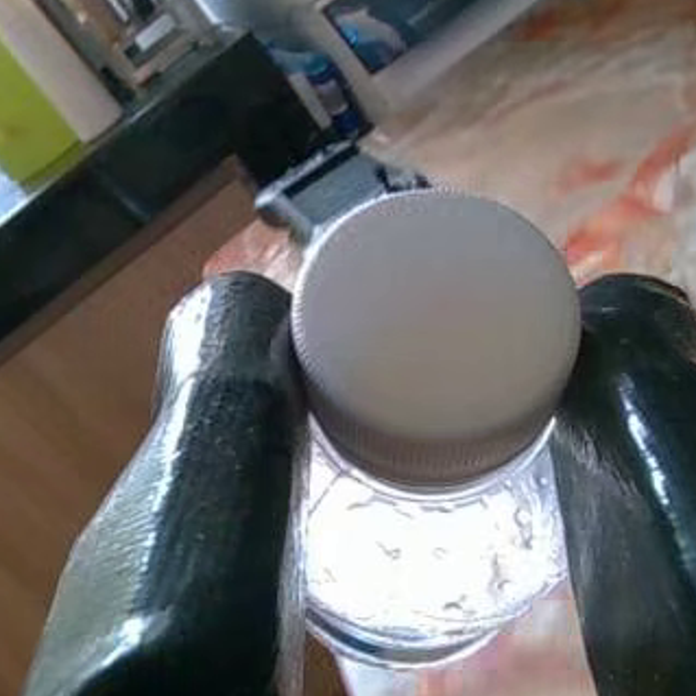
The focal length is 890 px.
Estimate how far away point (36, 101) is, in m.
0.949
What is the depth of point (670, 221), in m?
0.410
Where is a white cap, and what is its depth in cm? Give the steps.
Location: (433, 317)
Edges: (402, 192), (476, 477)
Span in the image = √((476 − 402)² + (477 − 192)²) = 294 px
Physical span ≈ 2.9 cm
Depth = focal length × physical span / span in the image = 890 × 2.9 / 294 = 8.8 cm
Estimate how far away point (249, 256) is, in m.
0.716
